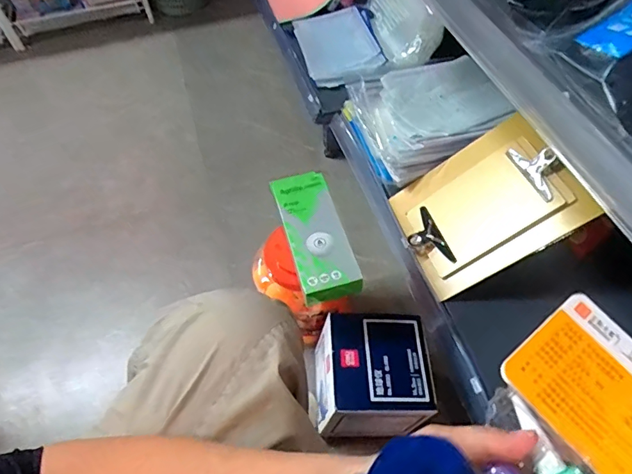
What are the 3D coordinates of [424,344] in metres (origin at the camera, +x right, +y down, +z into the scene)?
(0.163, 0.162, 0.696)

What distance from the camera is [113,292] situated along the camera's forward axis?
0.948 metres

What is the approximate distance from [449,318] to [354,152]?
425 millimetres

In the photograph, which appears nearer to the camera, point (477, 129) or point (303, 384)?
point (303, 384)

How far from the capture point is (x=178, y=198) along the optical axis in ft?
3.808

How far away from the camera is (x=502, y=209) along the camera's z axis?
2.439ft

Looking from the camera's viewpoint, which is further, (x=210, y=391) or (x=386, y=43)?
(x=386, y=43)

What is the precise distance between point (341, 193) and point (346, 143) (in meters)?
0.136

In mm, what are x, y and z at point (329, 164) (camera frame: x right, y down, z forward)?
(32, -170, 1081)

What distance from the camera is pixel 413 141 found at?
0.848 meters

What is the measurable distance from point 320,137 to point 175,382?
2.664ft

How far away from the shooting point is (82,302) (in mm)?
961

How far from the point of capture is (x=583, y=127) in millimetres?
430

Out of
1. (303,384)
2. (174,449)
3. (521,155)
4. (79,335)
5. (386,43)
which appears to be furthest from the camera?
(386,43)

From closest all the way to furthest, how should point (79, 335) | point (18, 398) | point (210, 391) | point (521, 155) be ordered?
point (210, 391) < point (521, 155) < point (18, 398) < point (79, 335)

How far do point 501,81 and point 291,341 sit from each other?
15.24 inches

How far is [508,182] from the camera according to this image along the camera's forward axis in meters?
0.753

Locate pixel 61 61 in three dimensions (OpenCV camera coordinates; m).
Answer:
(-0.675, -0.465, 1.227)

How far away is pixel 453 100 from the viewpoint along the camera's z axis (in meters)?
0.936

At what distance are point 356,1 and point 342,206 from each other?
0.622m

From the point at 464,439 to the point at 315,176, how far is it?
0.498m

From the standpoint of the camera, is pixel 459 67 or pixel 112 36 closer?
pixel 459 67

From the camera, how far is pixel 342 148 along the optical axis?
3.470ft
